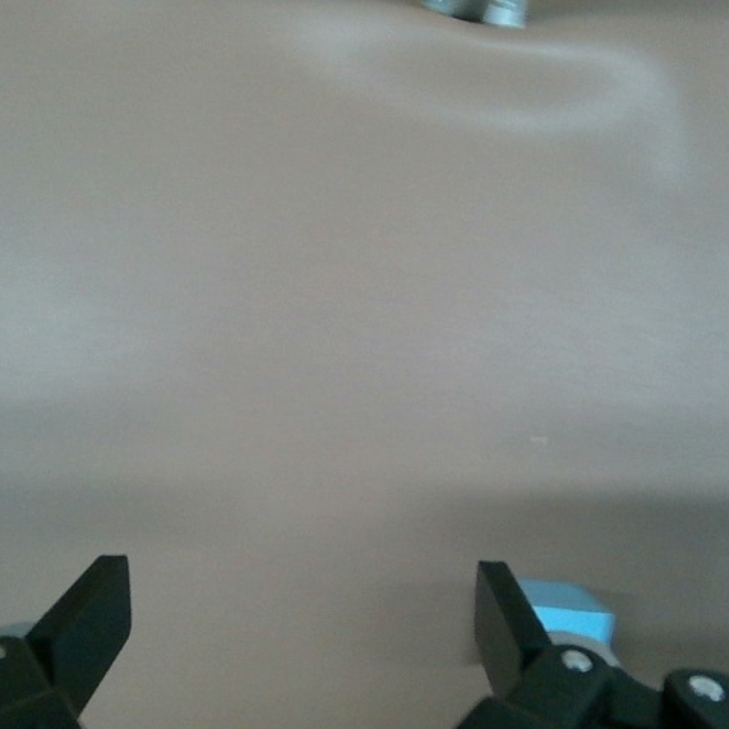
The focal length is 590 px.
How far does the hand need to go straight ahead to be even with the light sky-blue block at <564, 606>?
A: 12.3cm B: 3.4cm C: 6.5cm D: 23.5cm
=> D: 23.5cm
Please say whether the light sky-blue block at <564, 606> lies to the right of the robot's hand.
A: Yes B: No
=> A: Yes
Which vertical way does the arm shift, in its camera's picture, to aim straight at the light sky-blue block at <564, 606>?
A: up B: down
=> B: down
